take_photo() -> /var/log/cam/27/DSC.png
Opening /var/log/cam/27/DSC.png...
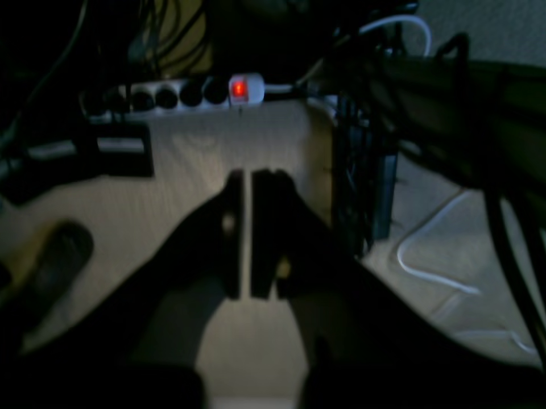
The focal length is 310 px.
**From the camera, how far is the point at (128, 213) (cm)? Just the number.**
69.1

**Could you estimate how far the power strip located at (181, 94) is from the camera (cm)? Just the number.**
48.0

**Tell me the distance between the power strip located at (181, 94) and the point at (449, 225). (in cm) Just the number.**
65.6

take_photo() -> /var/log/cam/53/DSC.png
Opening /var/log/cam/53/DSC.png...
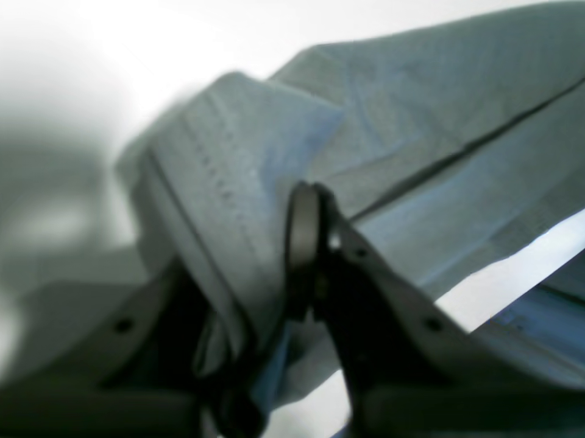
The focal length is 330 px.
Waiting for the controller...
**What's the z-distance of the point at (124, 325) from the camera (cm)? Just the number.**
6.7

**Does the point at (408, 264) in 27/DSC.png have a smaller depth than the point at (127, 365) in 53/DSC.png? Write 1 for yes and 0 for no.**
0

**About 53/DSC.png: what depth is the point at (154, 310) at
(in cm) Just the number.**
7.0

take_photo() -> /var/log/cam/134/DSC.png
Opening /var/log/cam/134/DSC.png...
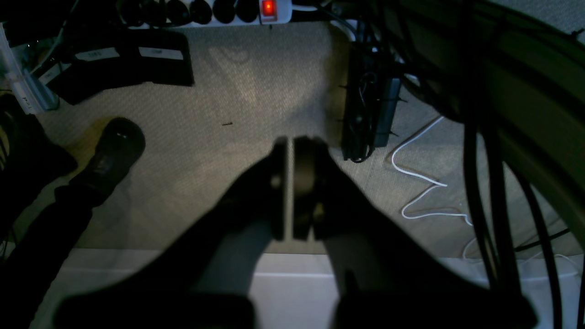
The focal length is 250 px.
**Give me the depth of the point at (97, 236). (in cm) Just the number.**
106.3

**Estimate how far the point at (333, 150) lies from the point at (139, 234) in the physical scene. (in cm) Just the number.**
89.7

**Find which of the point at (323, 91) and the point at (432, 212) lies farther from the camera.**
point at (432, 212)

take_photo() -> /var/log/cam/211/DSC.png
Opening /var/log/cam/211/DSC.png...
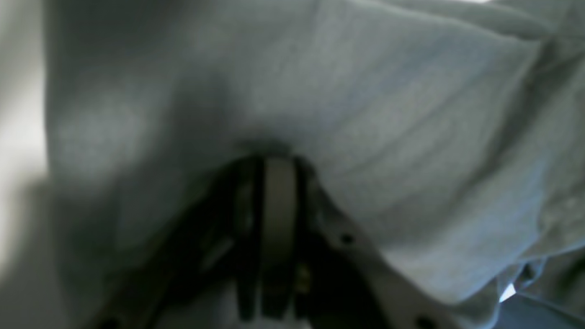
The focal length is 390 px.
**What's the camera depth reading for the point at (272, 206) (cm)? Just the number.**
9.4

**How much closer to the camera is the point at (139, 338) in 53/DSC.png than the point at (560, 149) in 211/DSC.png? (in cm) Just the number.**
9.3

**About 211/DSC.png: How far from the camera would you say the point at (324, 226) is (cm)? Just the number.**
9.0

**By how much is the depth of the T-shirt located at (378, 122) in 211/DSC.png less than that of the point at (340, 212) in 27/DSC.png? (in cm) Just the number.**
52.3

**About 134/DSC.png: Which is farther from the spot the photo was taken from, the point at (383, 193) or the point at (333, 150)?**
point at (383, 193)

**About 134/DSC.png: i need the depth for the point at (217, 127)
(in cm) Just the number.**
69.4

